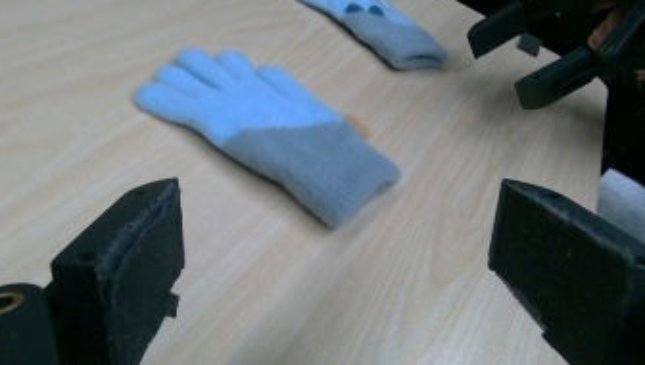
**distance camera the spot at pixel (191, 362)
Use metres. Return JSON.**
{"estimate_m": 0.134}

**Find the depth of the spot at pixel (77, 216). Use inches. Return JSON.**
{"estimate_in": 6.1}

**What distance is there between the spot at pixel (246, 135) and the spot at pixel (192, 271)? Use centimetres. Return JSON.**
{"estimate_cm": 7.0}

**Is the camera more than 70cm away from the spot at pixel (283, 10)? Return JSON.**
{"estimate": false}

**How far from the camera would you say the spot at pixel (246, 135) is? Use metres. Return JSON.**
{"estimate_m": 0.195}

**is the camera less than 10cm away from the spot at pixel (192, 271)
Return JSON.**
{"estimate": false}

